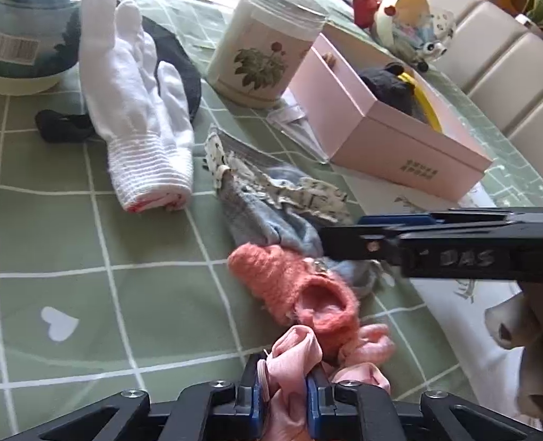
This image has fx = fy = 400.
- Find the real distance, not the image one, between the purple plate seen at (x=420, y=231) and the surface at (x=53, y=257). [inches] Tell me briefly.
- There isn't a purple plate in this view.
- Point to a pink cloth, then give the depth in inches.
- (x=290, y=377), 4.7 in
